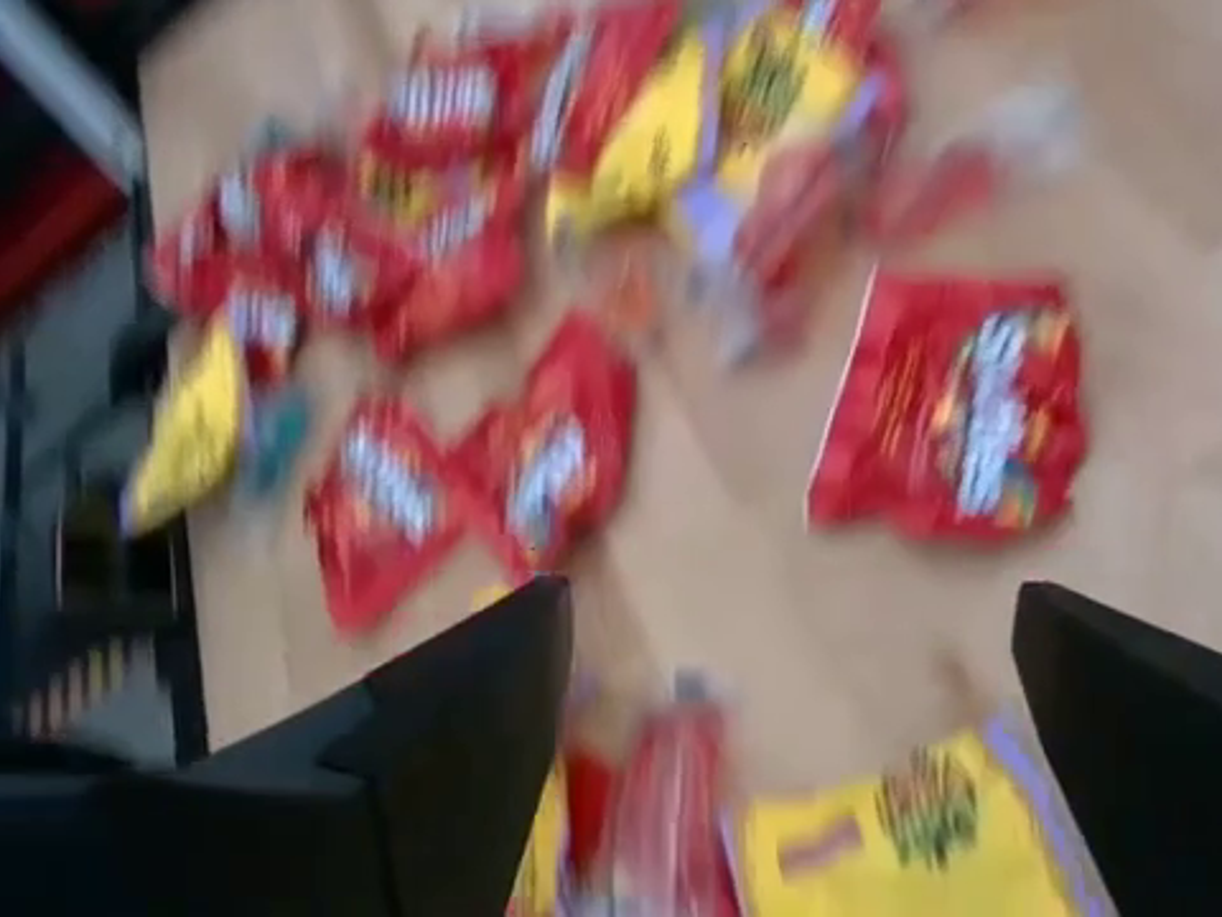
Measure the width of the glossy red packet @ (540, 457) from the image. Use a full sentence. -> The span of the glossy red packet @ (540, 457) from edge to edge is 3.0 inches.
